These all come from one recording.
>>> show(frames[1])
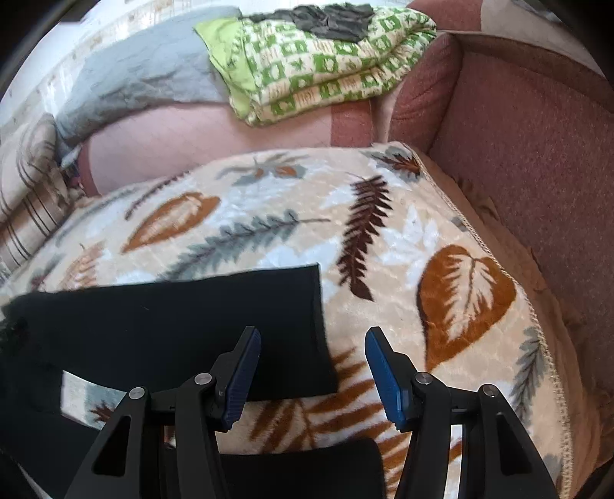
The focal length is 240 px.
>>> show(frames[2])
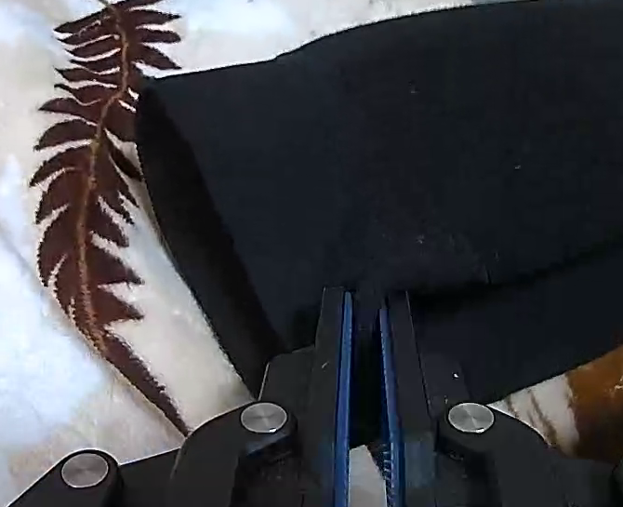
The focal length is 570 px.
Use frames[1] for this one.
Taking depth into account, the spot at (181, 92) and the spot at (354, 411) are 581 millimeters apart.
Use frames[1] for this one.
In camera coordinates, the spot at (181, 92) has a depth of 329 millimeters.
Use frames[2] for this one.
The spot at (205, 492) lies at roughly 67 millimeters from the camera.
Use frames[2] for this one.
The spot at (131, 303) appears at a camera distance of 140 millimeters.
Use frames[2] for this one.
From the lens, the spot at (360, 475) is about 130 millimeters away.
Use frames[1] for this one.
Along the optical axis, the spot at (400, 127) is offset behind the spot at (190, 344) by 263 millimeters.
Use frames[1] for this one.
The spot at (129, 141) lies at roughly 369 millimeters from the camera.
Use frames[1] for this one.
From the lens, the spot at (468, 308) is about 192 millimeters away.
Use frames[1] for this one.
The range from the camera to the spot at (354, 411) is 143 millimeters.
